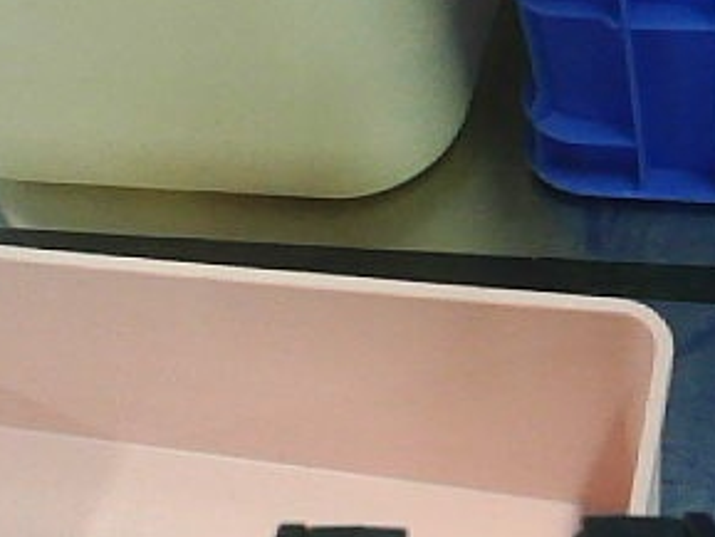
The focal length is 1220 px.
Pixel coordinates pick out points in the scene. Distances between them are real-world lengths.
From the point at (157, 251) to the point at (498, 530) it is 193 mm.
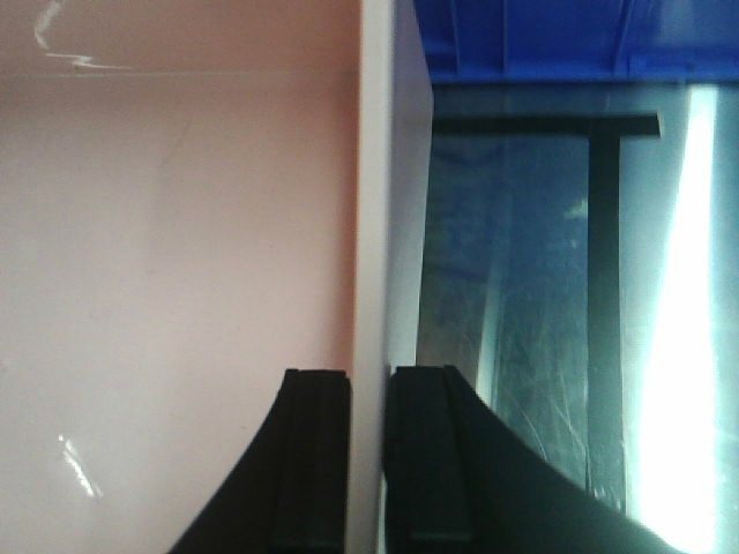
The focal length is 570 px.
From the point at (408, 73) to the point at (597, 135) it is 204 mm.
